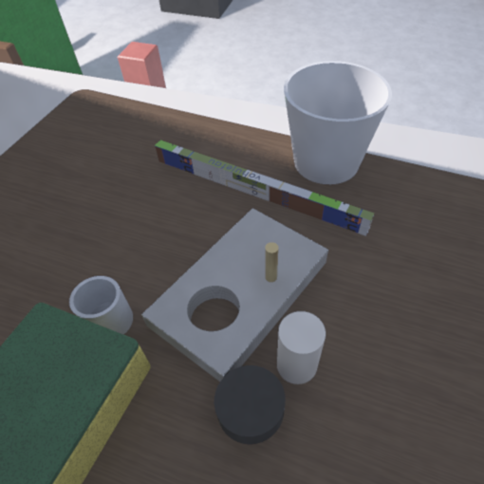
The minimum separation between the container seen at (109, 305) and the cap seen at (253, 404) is 3.2 in.
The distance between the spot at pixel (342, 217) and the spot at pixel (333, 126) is 2.8 in.
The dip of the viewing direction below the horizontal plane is 51 deg.
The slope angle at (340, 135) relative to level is 80 deg.
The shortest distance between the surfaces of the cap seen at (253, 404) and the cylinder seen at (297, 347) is 0.3 in.
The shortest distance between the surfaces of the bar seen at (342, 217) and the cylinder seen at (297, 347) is 4.5 in.
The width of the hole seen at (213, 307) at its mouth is 1.4 in.
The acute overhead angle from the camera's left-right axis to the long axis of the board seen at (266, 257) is 51 deg.
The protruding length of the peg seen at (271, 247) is 1.4 in.
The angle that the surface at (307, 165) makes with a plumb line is 10 deg.
